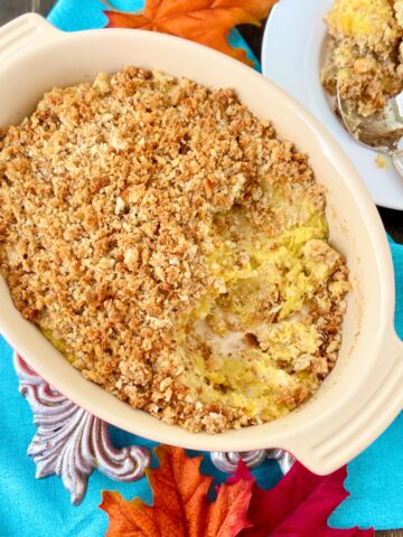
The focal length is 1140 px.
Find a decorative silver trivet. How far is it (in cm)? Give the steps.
Pixel: (93, 443)
Edge pixels: (37, 427), (286, 472)
Span in the image = sqrt((286 - 37)**2 + (472 - 427)**2) = 253 px
Physical span ~ 15.5 cm
Depth = focal length * physical span / span in the image = 1140 * 15.5 / 253 = 69.8 cm
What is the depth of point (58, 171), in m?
0.660
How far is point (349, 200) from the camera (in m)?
0.662
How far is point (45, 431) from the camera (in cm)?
70.4
